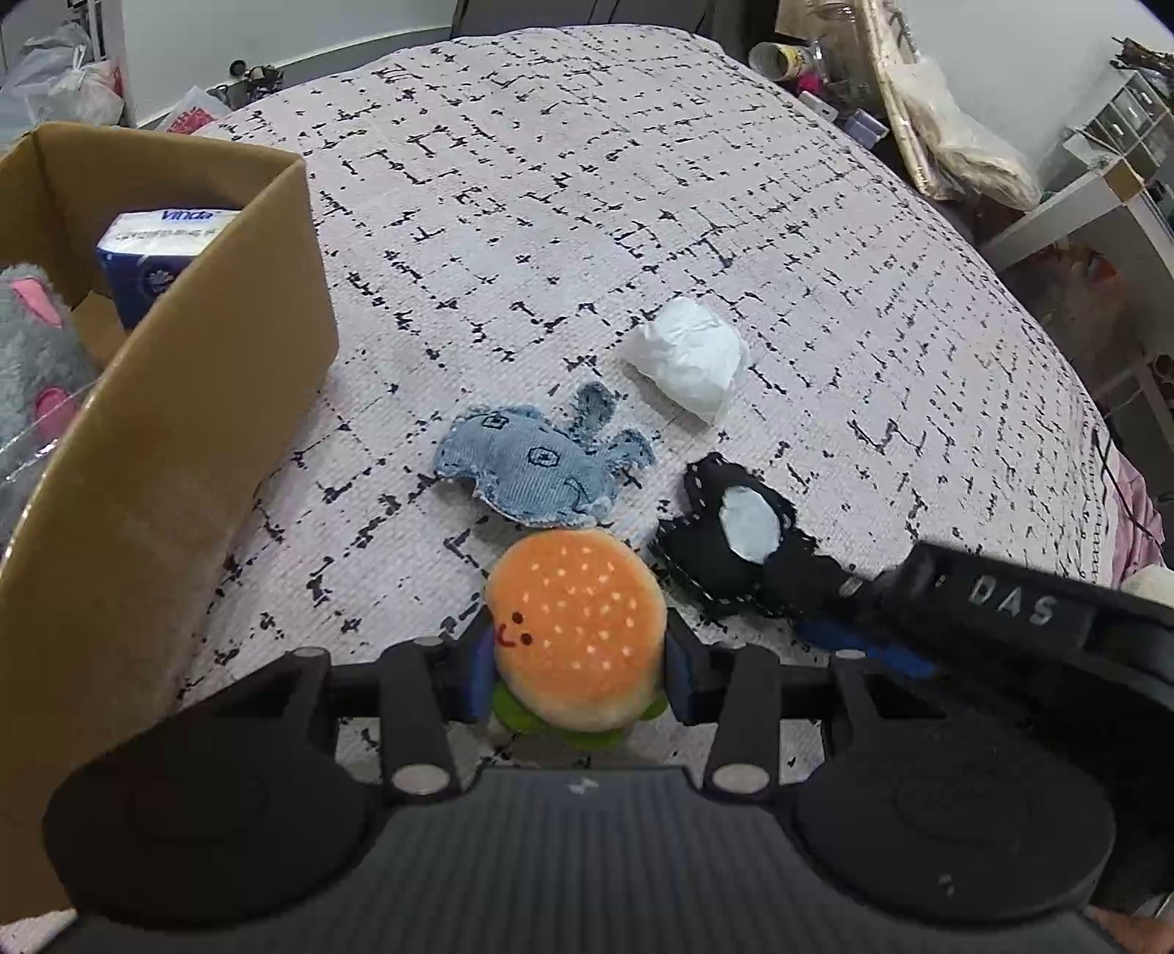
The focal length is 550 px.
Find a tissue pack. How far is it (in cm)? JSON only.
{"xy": [158, 246], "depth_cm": 9.9}
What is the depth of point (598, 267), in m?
0.23
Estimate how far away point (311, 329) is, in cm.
13.9
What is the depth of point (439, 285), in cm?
21.1
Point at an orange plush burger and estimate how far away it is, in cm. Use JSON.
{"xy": [577, 632], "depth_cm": 12.1}
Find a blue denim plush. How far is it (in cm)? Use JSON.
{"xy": [540, 467], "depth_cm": 16.8}
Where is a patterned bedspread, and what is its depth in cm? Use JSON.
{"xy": [588, 184], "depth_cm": 25.9}
